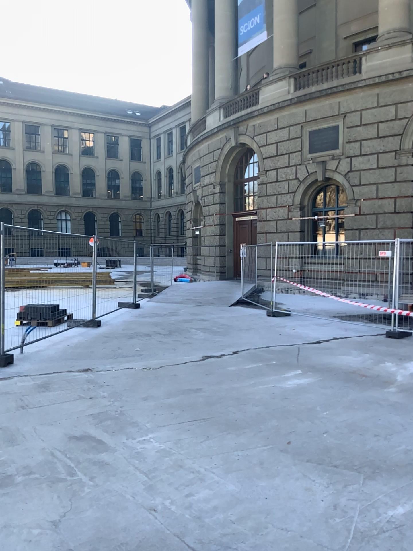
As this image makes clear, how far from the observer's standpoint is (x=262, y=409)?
4.55 meters

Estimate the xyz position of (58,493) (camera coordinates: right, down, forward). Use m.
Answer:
(-0.95, 1.44, 2.90)

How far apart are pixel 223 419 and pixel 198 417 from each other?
247 millimetres

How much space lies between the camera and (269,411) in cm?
449

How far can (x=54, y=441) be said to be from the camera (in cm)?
368

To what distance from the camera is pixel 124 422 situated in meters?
4.14

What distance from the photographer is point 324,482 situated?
3.11m

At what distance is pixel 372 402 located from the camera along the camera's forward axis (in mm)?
4719

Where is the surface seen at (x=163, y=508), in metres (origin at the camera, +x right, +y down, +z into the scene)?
(-0.26, 1.45, 2.75)

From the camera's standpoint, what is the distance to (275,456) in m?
3.48

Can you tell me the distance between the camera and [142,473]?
10.4 feet

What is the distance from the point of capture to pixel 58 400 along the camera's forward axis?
184 inches

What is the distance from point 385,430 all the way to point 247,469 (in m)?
1.48

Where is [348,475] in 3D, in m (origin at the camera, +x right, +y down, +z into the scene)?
(1.01, 1.46, 3.20)
